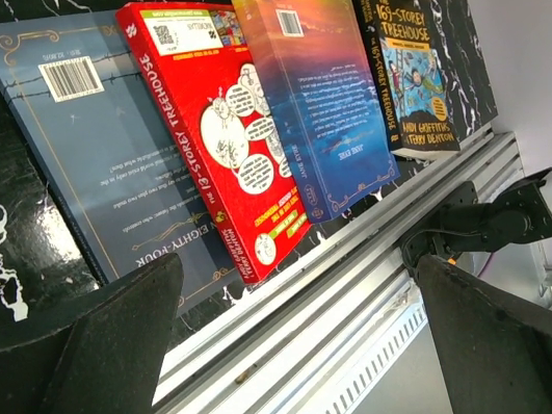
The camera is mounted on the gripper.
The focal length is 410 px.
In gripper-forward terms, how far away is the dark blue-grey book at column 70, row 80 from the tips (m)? Estimated 0.142 m.
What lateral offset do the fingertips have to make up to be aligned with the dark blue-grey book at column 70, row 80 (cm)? Roughly 14.9 cm to the left for the dark blue-grey book at column 70, row 80.
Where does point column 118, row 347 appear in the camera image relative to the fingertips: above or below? In the camera image, point column 118, row 347 is below the fingertips.
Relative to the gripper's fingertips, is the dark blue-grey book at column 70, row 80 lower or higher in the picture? The dark blue-grey book at column 70, row 80 is higher in the picture.
